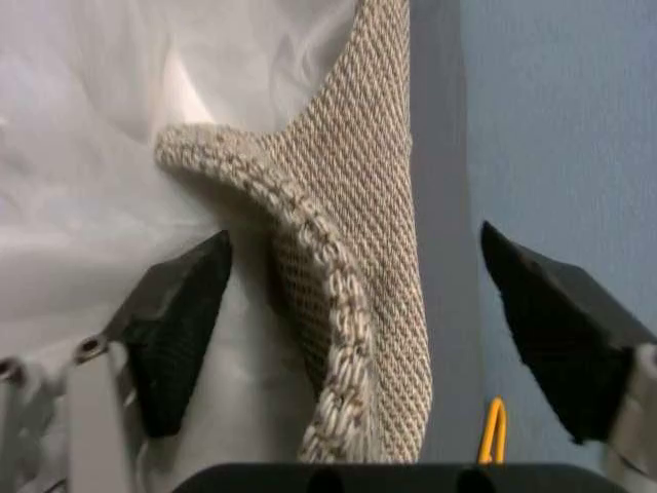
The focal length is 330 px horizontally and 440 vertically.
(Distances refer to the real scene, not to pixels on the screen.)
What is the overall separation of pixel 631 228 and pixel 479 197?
0.165 meters

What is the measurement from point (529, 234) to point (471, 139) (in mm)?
128

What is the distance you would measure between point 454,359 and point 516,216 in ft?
0.584

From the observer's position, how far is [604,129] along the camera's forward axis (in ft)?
1.255

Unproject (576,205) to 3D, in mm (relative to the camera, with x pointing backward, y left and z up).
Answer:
(-397, -301, 39)

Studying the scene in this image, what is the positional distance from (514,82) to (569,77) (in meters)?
0.061

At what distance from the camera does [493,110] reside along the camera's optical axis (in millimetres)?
463

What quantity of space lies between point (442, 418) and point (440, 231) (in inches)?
5.89

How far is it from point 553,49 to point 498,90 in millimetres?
69

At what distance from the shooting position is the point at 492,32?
0.466 meters

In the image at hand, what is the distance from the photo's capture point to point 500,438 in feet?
1.399

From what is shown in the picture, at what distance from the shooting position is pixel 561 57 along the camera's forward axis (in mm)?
412

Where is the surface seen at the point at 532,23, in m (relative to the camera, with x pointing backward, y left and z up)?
(-0.434, -0.271, 0.223)

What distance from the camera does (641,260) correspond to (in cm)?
35.6

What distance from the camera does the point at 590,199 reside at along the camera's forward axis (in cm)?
38.8

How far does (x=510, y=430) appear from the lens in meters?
0.436

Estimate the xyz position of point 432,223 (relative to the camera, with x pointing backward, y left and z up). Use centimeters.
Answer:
(-35.3, -11.3, 2.1)

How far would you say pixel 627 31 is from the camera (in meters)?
0.371
